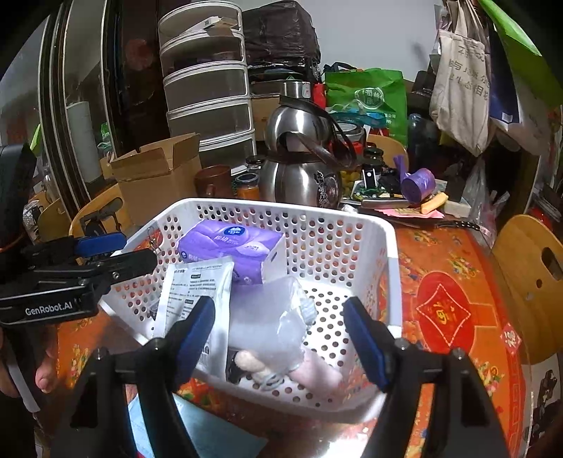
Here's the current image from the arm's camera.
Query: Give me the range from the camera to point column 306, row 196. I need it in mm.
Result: 348 mm
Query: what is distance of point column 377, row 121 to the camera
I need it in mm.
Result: 739 mm
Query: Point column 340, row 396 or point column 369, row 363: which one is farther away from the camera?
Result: Point column 340, row 396
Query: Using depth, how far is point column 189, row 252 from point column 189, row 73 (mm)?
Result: 436 mm
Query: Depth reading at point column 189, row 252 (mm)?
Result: 237 mm
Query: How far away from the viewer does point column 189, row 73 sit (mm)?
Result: 360 mm
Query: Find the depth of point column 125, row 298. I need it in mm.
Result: 220 mm
